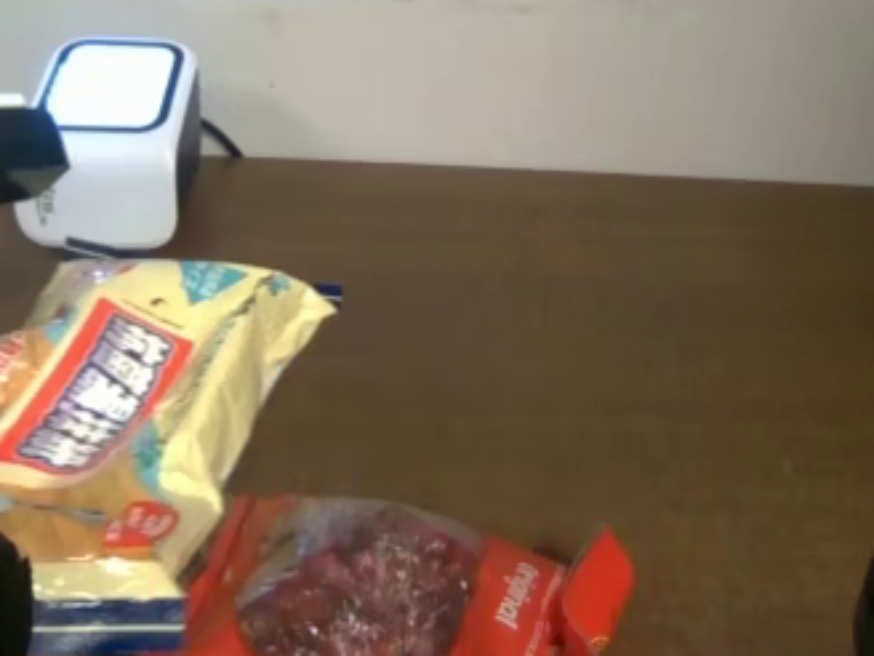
The approach depth from the fingertips to the scanner @ <115, 140> is about 15.3 inches.
The off-center distance of the scanner @ <115, 140> from the gripper centerline is 7.1 inches to the left.
